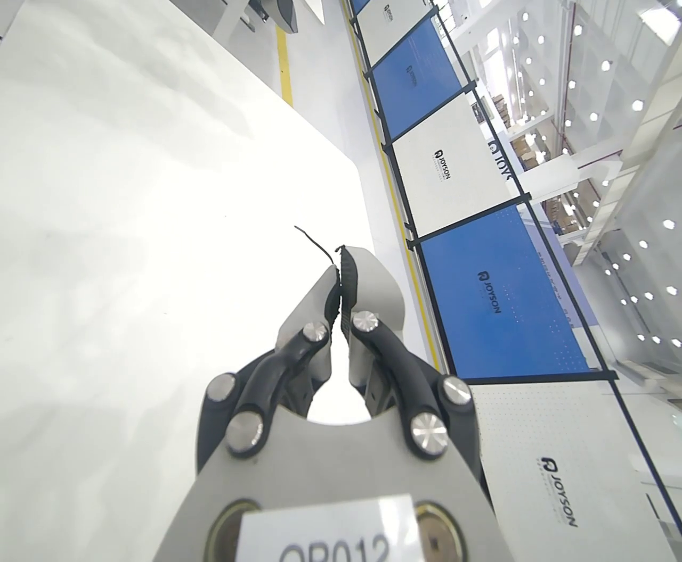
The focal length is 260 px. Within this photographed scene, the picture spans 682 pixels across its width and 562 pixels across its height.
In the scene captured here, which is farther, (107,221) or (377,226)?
(377,226)

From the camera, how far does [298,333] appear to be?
86 millimetres

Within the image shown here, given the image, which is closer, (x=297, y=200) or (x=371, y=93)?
(x=297, y=200)

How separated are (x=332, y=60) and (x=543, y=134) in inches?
194.48

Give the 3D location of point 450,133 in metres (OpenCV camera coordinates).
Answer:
(1.106, -1.422, 2.509)

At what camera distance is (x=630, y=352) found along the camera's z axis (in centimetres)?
491.0

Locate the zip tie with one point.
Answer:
(316,243)

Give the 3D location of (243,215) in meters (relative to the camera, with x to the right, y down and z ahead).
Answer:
(-0.145, -0.078, 0.341)

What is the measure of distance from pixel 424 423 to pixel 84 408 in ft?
0.82

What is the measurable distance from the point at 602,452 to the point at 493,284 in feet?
3.88

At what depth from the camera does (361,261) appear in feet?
0.37

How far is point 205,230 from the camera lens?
0.951 feet

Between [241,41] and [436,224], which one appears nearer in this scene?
[241,41]

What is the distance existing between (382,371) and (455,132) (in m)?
3.02

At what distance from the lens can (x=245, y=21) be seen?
1604 mm

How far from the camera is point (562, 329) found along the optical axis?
1.69 meters

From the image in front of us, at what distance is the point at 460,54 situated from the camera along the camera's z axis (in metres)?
2.65

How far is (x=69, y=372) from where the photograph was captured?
0.566ft
